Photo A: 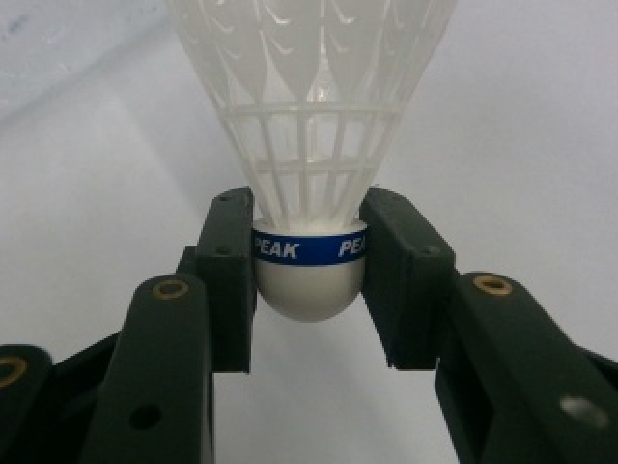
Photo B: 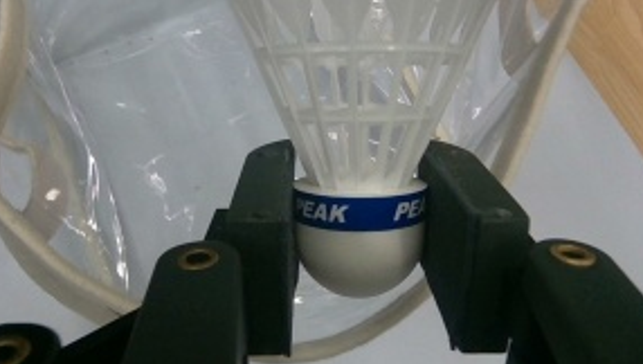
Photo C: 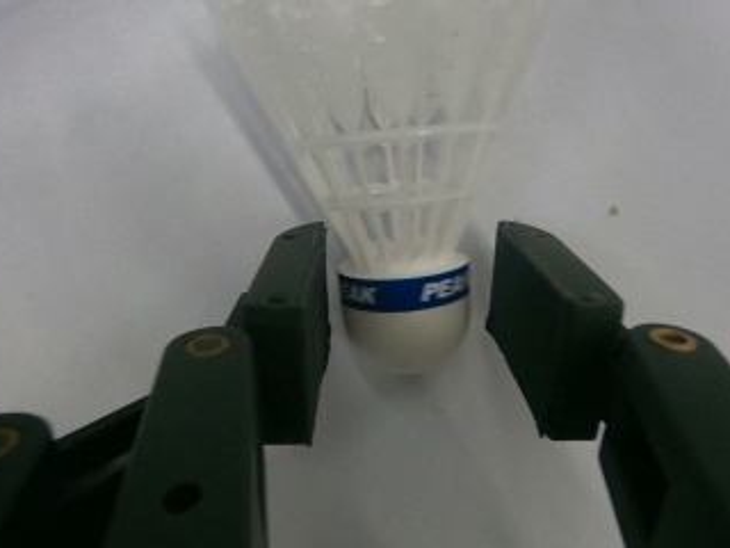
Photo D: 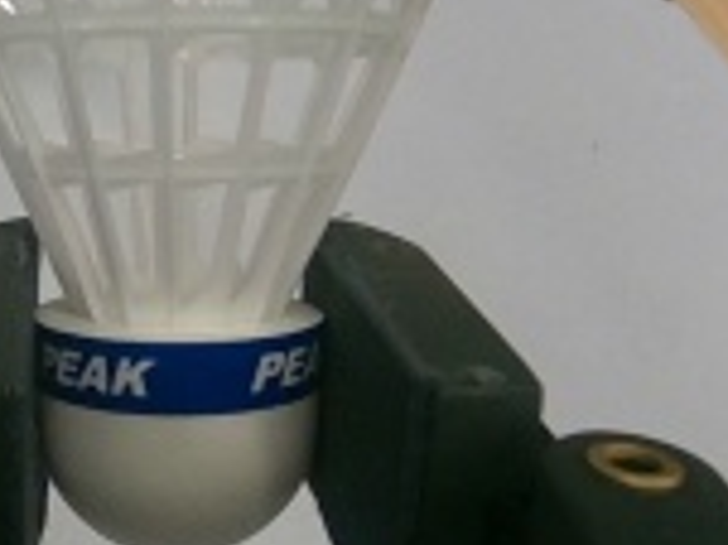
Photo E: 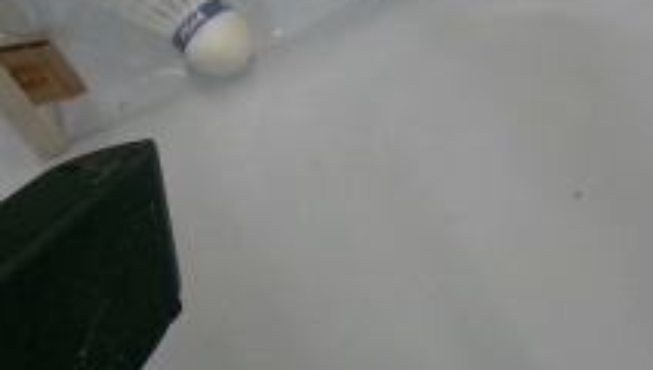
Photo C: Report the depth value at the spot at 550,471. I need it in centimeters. 11.4
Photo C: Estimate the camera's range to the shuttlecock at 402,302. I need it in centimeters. 8.5
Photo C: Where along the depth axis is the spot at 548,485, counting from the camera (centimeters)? 11.4
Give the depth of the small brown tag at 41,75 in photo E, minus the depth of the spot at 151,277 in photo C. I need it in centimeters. 12.9
